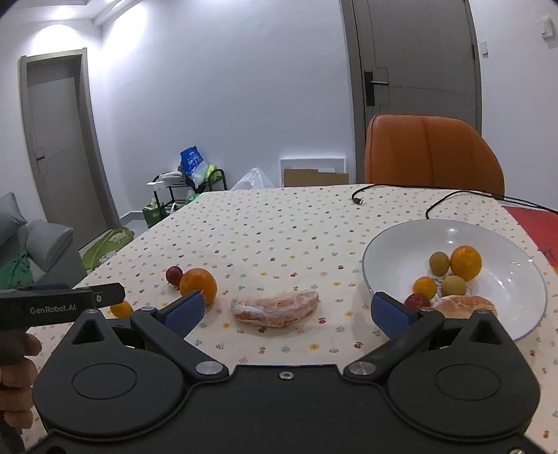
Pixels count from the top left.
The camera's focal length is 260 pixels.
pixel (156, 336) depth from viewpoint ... 7 cm
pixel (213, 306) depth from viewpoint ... 27 cm
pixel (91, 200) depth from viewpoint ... 215 cm
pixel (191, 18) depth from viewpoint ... 142 cm
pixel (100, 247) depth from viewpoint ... 203 cm
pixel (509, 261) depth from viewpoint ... 22 cm
